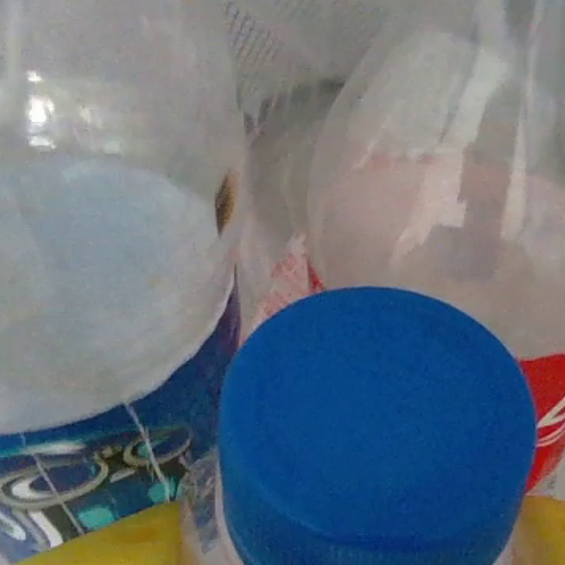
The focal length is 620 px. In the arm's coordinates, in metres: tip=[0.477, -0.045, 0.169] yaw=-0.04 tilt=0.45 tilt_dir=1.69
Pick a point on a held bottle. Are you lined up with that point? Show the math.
Held bottle: pixel (377, 450)
Where the gripper would land: (357, 533)
Gap right in the picture ≈ 0.005 m
Gap up in the picture ≈ 0.020 m
Picture right, in the arm's axes = (cos(yaw), sin(yaw)) = (cos(-0.04), sin(-0.04)) = (0.999, -0.040)
Picture up, in the arm's axes = (-sin(yaw), cos(yaw)) = (0.040, 0.999)
Move = gap right × picture right + gap up × picture up = 0.005 × (0.999, -0.040) + 0.020 × (0.040, 0.999) = (0.006, 0.020) m
Goal = tip + move = (0.477, -0.045) + (0.006, 0.020) = (0.483, -0.025) m
Distance to move = √(0.006² + 0.020²) = 0.021 m
Lined up (within 0.02 m)? 0.021 ≥ 0.02, so no
